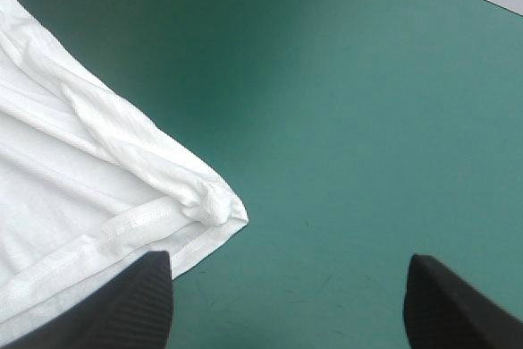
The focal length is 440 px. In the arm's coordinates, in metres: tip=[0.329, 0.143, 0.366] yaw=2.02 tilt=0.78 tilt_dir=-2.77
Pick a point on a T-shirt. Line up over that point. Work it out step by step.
T-shirt: pixel (100, 189)
Spot straight below the gripper: (253, 338)
Error right in the image ≈ -0.148 m
Error up in the image ≈ 0.124 m
Image right, in the arm's axes = (cos(yaw), sin(yaw)) = (cos(2.02), sin(2.02)) = (-0.434, 0.901)
Image up, in the arm's axes = (-sin(yaw), cos(yaw)) = (-0.901, -0.434)
Move = error right × image right + error up × image up = -0.148 × (-0.434, 0.901) + 0.124 × (-0.901, -0.434) = (-0.047, -0.187) m
Target = tip + move = (0.329, 0.143) + (-0.047, -0.187) = (0.282, -0.044) m
Length of the move = √((-0.047)² + (-0.187)²) = 0.193 m
Lined up already (within 0.02 m)? 0.193 ≥ 0.02, so no
